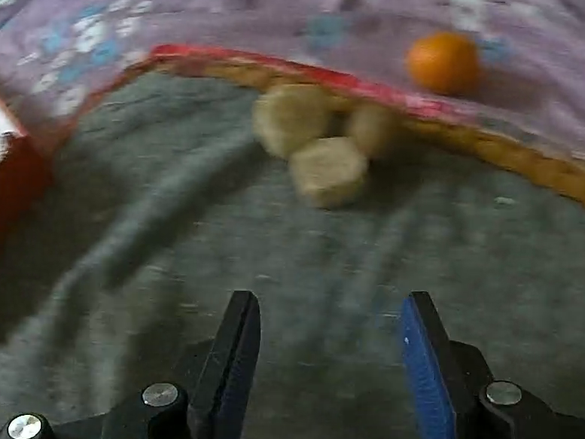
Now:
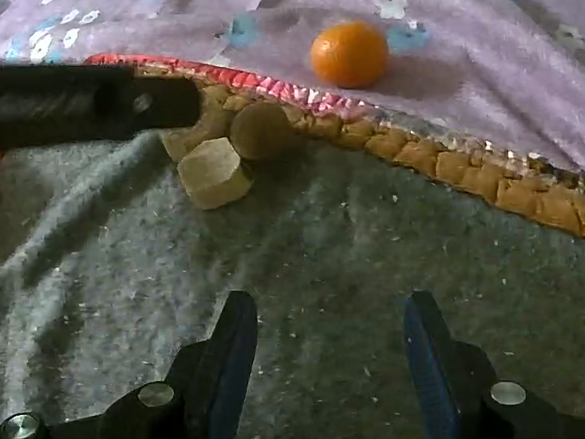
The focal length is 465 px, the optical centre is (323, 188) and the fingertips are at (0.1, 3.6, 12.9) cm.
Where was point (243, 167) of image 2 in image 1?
[363, 167]
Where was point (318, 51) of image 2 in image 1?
[417, 58]
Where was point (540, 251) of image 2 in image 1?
out of view
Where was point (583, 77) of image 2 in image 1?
out of view
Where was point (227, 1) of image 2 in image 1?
[299, 1]
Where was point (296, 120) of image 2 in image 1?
[402, 122]
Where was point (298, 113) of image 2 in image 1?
[402, 116]
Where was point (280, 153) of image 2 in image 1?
[393, 154]
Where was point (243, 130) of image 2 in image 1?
[361, 131]
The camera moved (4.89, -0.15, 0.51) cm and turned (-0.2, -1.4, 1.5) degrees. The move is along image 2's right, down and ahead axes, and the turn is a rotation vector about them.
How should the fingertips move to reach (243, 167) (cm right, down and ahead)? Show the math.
Same point in image 1: (363, 167)
Lens distortion: small
With the camera's turn undone = (363, 167) rotated by (0.2, 1.4, -1.5) degrees = (374, 164)
Shift in x = 374 − 243 = 131 px
Pixels from centre = 374 − 323 = 51 px
Depth = (focal length × move right − pixels from centre × move ahead) ÷ shift = (465 × 4.89 − 51 × 0.51) ÷ 131 = (2273.85 − 26.01) ÷ 131 = 2247.84 ÷ 131 = 17.2 cm
Right of the camera = (x − centre x) × depth ÷ focal length = (243 − 323) × 17.2 ÷ 465 = -3.0 cm
Down from the camera = (y − centre y) × depth ÷ focal length = (167 − 188) × 17.2 ÷ 465 = -0.8 cm
From the fingertips = (right, down, depth) − fingertips = (-3.0, -0.8, 17.2) − (0.1, 3.6, 12.9) = (-3.1, -4.4, 4.3) cm
If I closed now, would that point be between the fingertips? no
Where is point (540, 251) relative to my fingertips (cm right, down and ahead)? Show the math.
Same point in image 1: out of view, so can't triangulate
Estimated depth ≈ 14.2 cm
Right of the camera ≈ 7.2 cm
Down from the camera ≈ 2.1 cm
From the fingertips = (right, down, depth) − fingertips = (7.2, 2.1, 14.2) − (0.1, 3.6, 12.9) = (7.1, -1.5, 1.3) cm
If I closed now, would that point be between the fingertips? no
